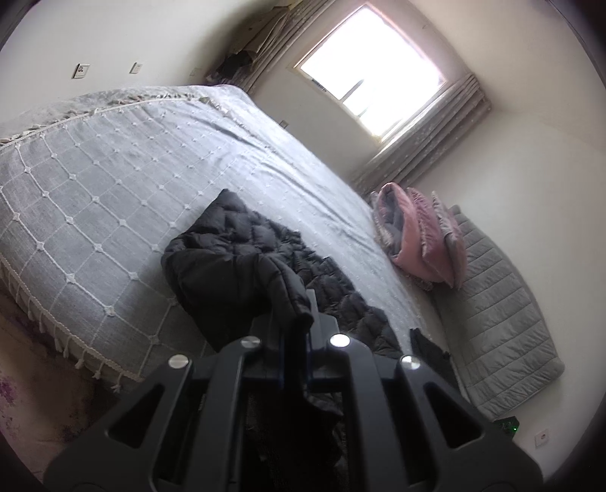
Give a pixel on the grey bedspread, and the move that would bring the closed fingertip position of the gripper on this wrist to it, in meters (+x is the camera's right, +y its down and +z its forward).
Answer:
(114, 182), offset (-0.339, -0.145, 0.205)

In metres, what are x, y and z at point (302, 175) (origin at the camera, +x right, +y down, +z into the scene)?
(0.045, -0.315, 1.106)

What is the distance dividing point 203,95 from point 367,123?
222.8cm

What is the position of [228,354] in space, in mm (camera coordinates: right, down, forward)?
(-23, 40, 73)

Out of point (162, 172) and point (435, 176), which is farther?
point (435, 176)

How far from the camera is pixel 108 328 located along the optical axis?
205 millimetres

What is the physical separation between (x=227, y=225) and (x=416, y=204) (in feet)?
4.566

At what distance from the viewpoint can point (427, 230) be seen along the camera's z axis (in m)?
1.250

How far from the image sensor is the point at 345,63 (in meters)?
2.110

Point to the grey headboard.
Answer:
(500, 322)

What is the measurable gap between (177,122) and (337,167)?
2398mm

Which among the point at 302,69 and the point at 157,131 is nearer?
the point at 157,131

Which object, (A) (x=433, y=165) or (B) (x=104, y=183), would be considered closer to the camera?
(B) (x=104, y=183)

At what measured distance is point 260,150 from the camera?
941 mm

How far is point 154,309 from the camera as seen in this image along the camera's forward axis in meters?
0.272

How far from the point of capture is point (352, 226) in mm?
1133

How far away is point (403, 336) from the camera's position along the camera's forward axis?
755 millimetres

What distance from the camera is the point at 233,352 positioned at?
73mm

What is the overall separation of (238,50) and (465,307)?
2902mm
